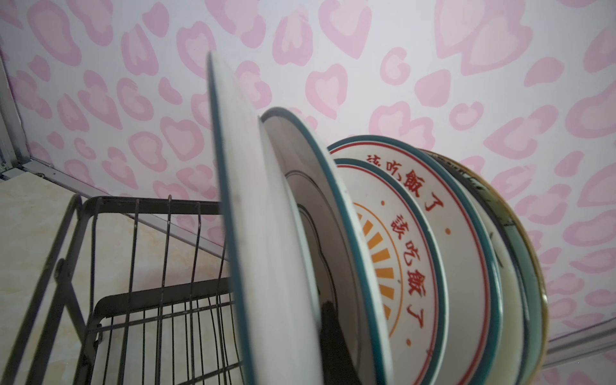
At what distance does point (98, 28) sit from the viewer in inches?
11.57

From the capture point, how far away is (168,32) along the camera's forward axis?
28.7cm

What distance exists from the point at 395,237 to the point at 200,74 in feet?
1.073

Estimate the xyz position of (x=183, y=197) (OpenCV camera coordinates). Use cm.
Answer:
(-24.3, 0.7, 43.0)

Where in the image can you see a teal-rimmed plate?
[267,233]

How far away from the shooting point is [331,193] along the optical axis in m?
0.079

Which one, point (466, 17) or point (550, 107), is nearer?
point (466, 17)

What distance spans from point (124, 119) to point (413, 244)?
1.501 feet

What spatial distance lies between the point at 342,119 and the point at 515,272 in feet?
0.837

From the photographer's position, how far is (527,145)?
303mm

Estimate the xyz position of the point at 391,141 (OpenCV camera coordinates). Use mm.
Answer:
(63, -35, 157)

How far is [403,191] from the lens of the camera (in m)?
0.147

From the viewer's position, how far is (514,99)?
279 mm

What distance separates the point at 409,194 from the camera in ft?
0.472

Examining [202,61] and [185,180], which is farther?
[185,180]

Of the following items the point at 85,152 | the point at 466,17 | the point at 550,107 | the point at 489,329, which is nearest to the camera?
the point at 489,329

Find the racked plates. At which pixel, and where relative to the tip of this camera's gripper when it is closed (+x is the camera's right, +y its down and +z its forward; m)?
(416,233), offset (0.070, -0.027, 0.043)

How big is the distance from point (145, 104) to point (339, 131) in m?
0.309

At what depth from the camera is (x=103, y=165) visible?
414 millimetres
